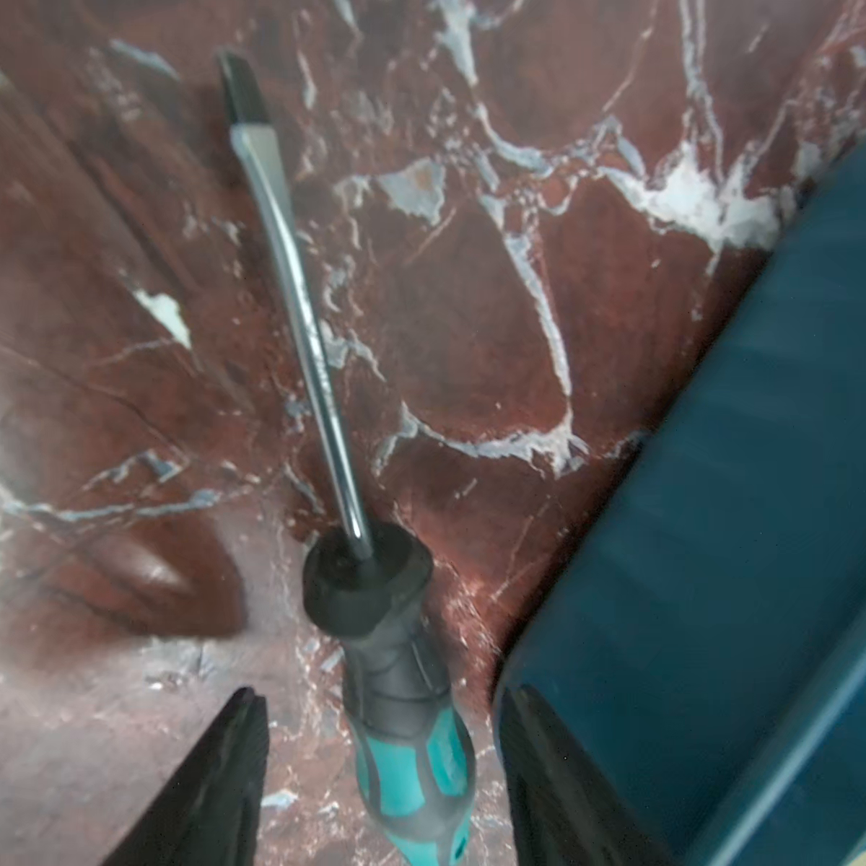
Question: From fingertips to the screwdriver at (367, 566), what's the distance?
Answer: approximately 2.6 centimetres

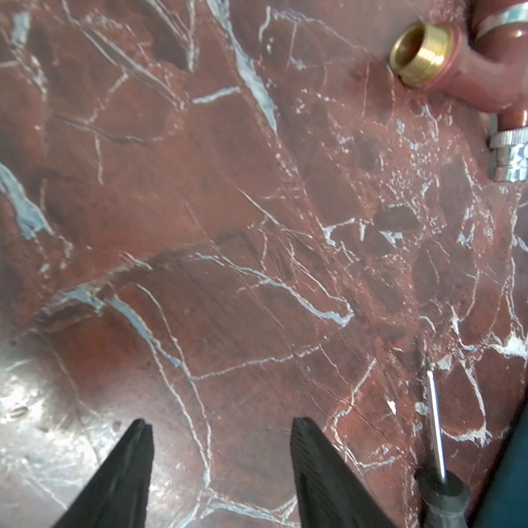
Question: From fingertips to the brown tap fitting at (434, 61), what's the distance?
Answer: approximately 17.5 centimetres

